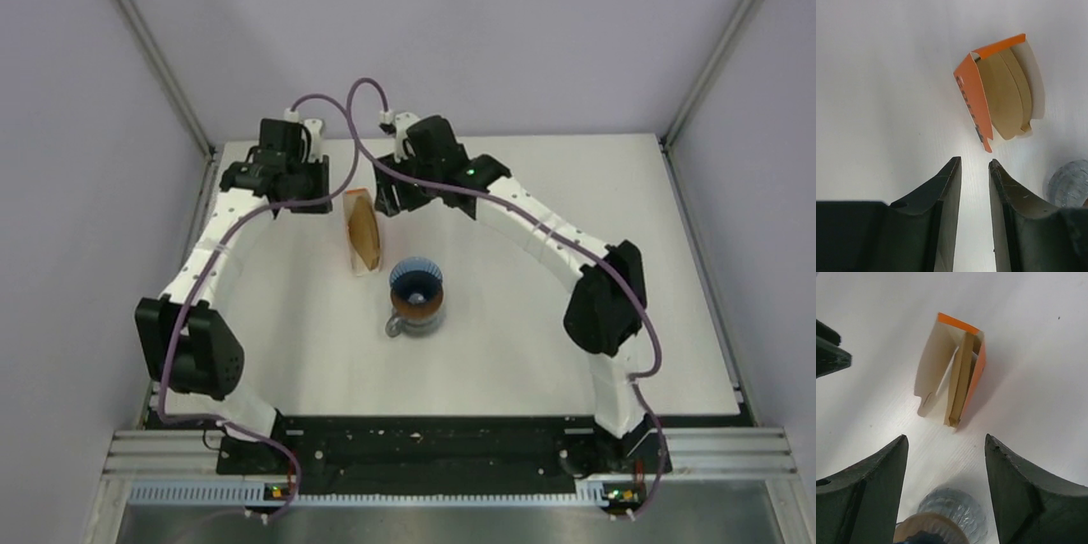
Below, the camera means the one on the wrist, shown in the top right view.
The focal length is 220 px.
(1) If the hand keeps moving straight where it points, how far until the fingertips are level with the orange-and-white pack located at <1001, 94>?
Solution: Looks like 11.5 centimetres.
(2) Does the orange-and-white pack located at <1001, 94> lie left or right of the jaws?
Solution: right
